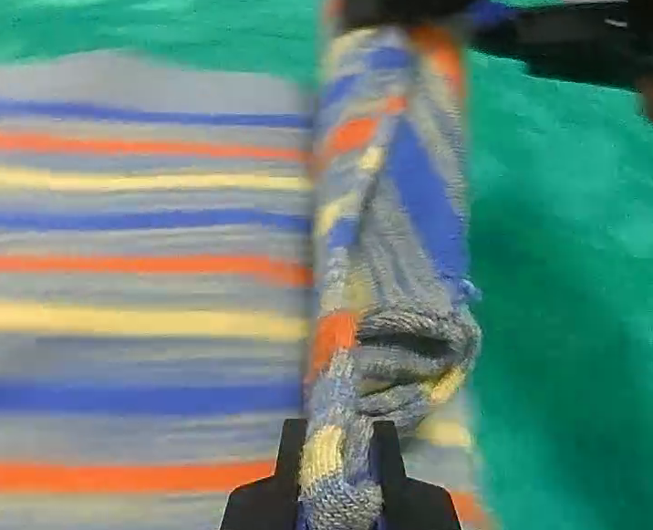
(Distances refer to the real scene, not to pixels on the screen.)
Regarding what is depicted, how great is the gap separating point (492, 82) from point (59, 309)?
1.182ft

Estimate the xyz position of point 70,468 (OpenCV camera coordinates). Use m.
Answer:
(-0.080, 0.062, 0.154)

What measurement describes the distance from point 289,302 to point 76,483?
0.106 m

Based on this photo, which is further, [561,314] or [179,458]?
[561,314]

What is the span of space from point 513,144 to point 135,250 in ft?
0.851

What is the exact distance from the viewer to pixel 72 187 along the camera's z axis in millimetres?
224

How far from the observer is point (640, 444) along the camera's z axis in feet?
0.747

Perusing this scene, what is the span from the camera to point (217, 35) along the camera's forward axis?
349 mm

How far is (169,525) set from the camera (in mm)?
152

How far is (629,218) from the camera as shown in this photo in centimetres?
34.7

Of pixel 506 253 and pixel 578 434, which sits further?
pixel 506 253

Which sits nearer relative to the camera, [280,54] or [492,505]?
[492,505]

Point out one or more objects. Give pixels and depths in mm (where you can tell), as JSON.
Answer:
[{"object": "green blanket", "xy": [616, 328], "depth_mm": 273}, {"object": "bunched ridge", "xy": [388, 201]}]

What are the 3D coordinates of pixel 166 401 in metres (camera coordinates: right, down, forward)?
(-0.054, 0.045, 0.179)

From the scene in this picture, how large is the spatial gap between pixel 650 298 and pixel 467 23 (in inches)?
8.21

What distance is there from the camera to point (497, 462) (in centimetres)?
20.2

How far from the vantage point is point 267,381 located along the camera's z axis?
0.194m

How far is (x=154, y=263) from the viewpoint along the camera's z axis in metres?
0.212
